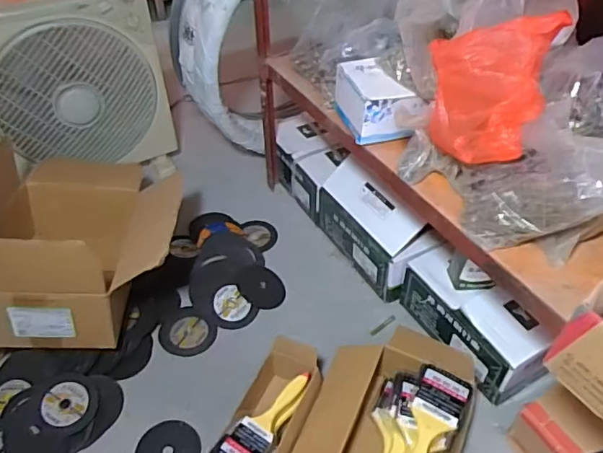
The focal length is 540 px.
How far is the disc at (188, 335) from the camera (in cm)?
99.9
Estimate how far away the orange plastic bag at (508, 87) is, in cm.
66.7
